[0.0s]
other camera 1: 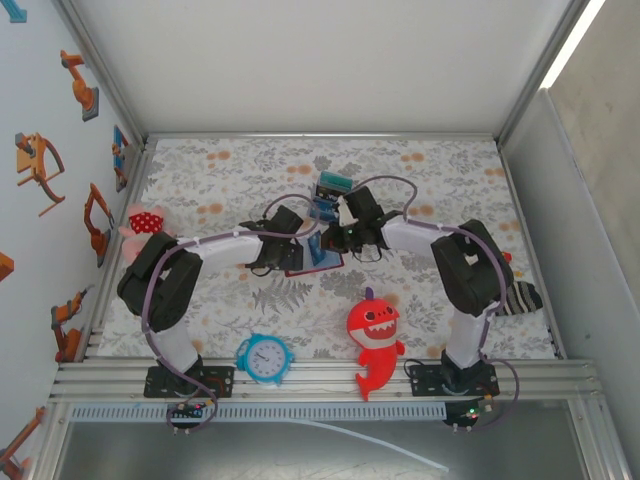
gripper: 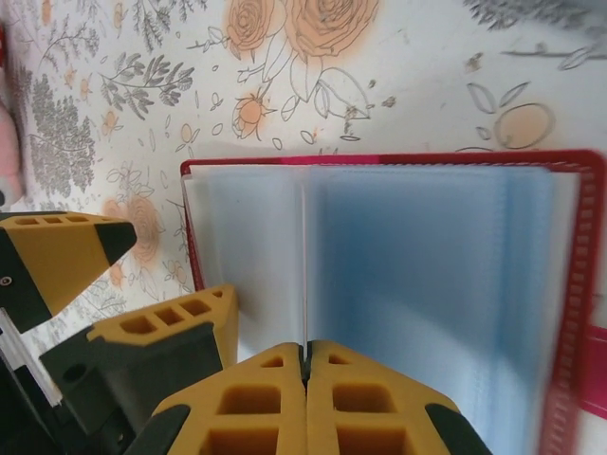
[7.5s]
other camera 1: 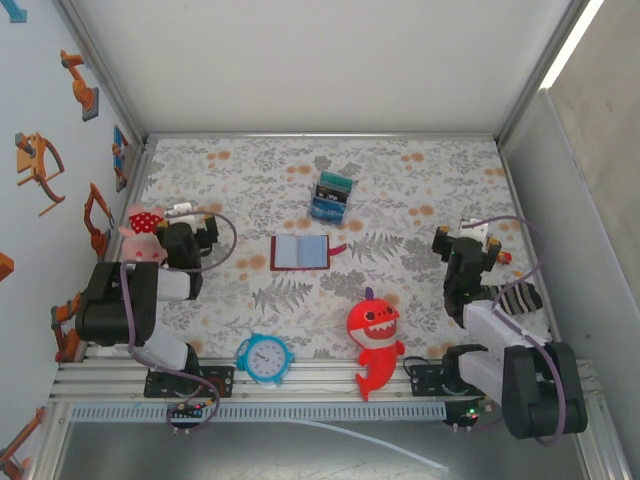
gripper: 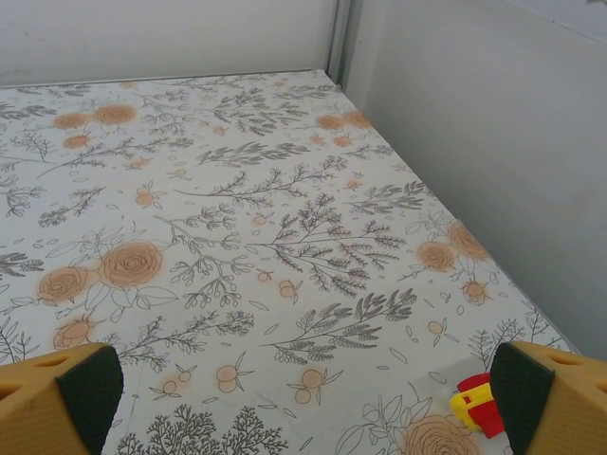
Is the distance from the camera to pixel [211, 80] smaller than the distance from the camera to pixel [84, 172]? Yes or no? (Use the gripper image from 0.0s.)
Yes.
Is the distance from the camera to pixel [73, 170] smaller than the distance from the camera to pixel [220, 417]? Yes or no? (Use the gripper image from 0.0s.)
No.
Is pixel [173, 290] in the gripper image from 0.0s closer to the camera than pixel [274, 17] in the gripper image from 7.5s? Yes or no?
Yes.
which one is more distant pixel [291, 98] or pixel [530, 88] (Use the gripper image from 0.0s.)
pixel [291, 98]
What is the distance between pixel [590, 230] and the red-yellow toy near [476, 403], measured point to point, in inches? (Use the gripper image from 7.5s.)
8.9
